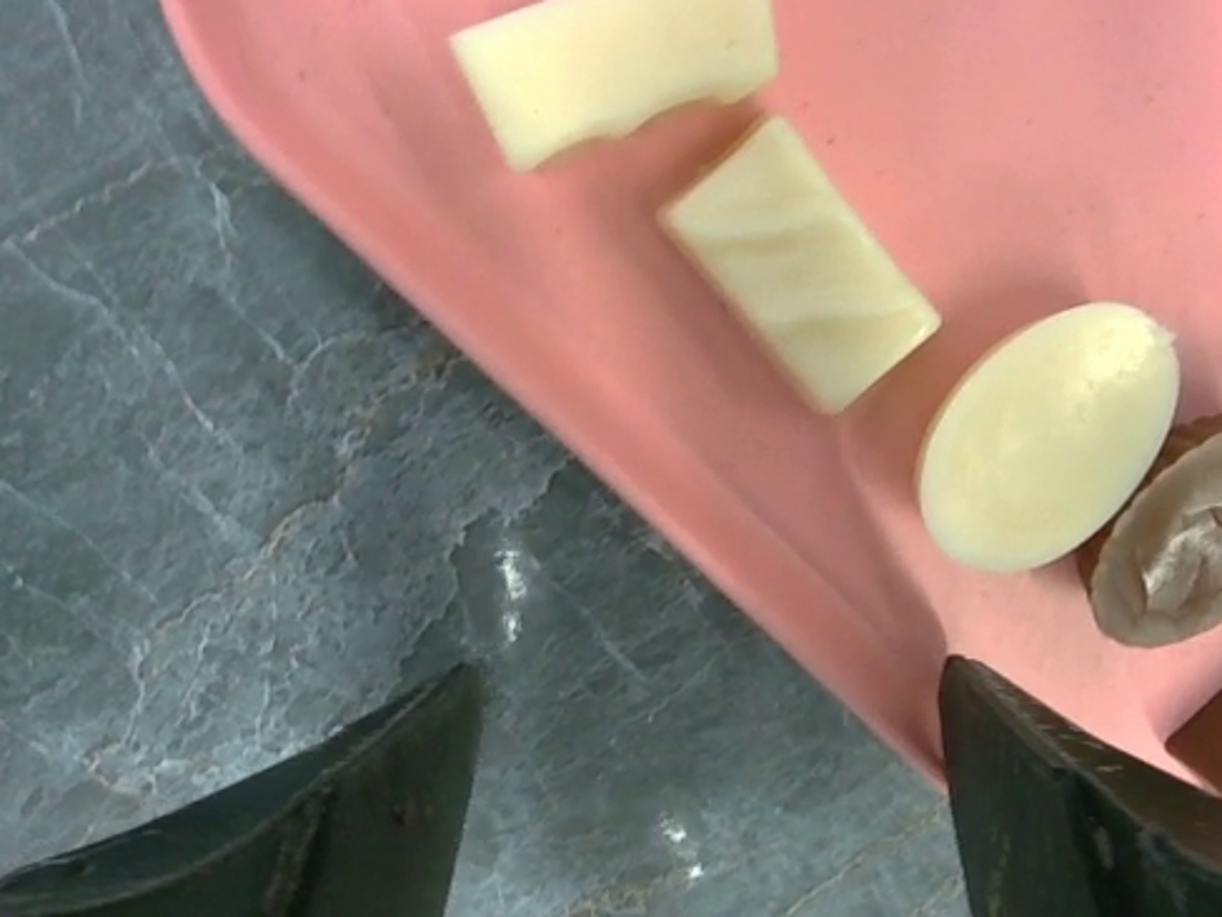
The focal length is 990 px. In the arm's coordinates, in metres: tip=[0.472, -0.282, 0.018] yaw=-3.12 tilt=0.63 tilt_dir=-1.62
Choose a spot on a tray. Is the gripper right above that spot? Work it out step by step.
Tray: pixel (1155, 164)
Where the gripper would land: (706, 677)
Offset right in the picture ≈ 0.063 m
Offset up in the picture ≈ 0.075 m
Picture right, in the arm's axes = (cos(yaw), sin(yaw)) = (cos(-3.12), sin(-3.12)) = (-1.000, -0.022)
Picture up, in the arm's axes = (-sin(yaw), cos(yaw)) = (0.022, -1.000)
Move = offset right * picture right + offset up * picture up = 0.063 * (-1.000, -0.022) + 0.075 * (0.022, -1.000) = (-0.061, -0.076) m
New position = tip + move = (0.472, -0.282) + (-0.061, -0.076) = (0.411, -0.358) m
Distance to move = sqrt((-0.061)^2 + (-0.076)^2) = 0.097 m
Lined up (within 0.02 m)? 0.097 >= 0.02, so no
